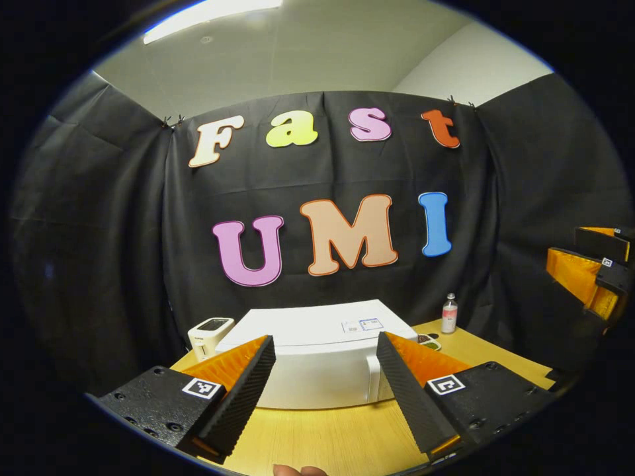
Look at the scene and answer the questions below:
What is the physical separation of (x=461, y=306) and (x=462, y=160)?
0.798 m

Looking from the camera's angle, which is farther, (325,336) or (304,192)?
(304,192)

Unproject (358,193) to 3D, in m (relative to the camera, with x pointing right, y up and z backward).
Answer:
(0.156, 0.195, -0.786)

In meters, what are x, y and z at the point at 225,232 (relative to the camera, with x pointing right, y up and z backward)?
(-0.363, 0.027, -0.784)

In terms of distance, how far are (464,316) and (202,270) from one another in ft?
4.015

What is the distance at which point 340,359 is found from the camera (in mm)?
329

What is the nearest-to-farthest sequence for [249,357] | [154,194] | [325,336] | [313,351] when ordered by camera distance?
[249,357]
[313,351]
[325,336]
[154,194]

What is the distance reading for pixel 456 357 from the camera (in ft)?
1.491

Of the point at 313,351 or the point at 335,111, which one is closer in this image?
the point at 313,351

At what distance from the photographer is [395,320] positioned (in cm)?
41.9

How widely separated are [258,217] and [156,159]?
659 millimetres

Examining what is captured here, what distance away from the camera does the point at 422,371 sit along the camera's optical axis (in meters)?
0.081

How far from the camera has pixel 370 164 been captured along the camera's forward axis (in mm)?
794

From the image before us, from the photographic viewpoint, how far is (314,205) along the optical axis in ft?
2.547

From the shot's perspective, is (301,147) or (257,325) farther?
(301,147)

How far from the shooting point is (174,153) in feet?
2.631

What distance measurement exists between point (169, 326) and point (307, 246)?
0.757 meters

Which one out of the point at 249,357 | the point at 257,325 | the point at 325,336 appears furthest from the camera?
the point at 257,325

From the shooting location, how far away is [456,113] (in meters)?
0.805

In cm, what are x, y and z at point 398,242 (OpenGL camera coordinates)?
(31.3, -1.8, -77.6)

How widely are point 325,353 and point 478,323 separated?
929mm

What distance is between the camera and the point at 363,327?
406 millimetres

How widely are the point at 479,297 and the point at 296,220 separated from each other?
95.8 centimetres
